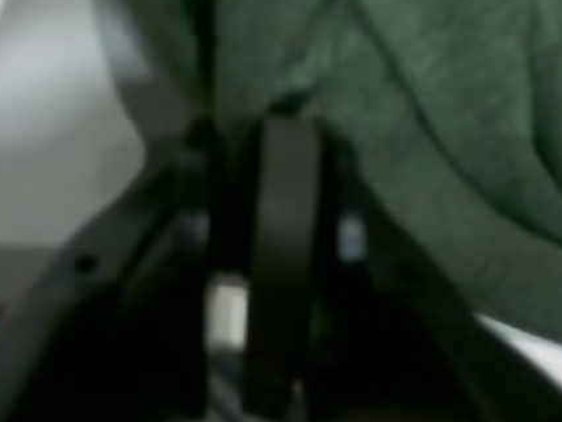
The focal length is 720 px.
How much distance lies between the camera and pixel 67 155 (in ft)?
0.478

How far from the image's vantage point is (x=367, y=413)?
8.9cm

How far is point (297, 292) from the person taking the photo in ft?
0.318

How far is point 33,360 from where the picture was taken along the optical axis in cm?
6.9

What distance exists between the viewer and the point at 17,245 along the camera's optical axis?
0.146 meters

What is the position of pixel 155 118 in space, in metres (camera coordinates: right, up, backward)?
(-0.027, 0.020, -0.152)

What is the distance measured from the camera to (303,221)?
0.313 feet

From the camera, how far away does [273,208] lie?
0.312 ft

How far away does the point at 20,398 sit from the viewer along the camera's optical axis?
0.065 metres

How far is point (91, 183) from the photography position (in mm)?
150

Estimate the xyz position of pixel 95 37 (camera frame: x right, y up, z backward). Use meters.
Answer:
(-0.037, 0.035, -0.140)

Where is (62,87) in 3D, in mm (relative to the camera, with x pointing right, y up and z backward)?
(-44, 25, -140)
